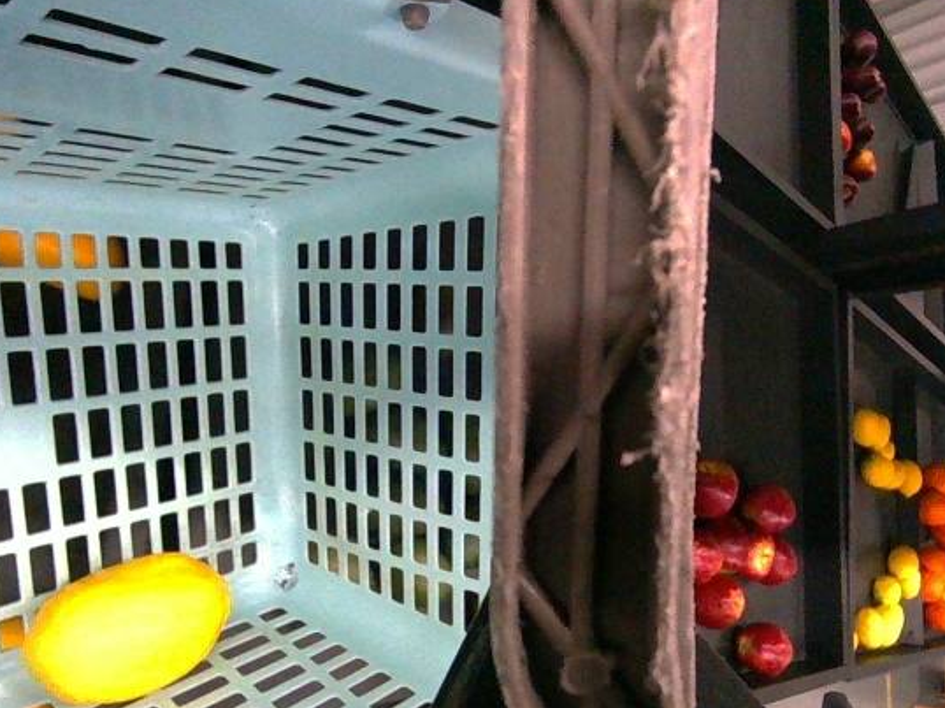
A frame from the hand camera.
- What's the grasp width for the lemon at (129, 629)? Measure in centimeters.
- 5.6 cm wide.
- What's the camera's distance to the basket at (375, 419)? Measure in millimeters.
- It's 327 mm away.
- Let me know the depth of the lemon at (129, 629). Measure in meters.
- 0.287 m or so.
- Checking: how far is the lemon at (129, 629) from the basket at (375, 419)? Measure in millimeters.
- Close to 135 mm.
